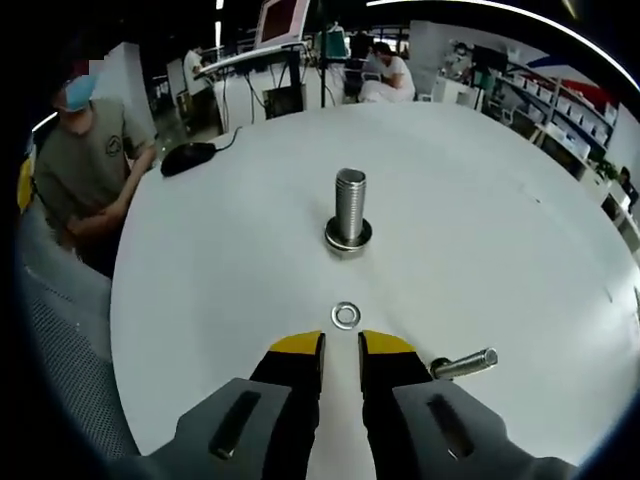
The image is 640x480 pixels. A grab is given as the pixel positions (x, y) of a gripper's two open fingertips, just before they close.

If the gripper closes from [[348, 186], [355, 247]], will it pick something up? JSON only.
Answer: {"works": true}

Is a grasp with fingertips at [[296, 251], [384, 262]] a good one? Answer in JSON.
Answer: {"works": false, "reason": "misses"}

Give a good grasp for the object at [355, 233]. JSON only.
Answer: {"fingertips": [[320, 211], [378, 216]]}

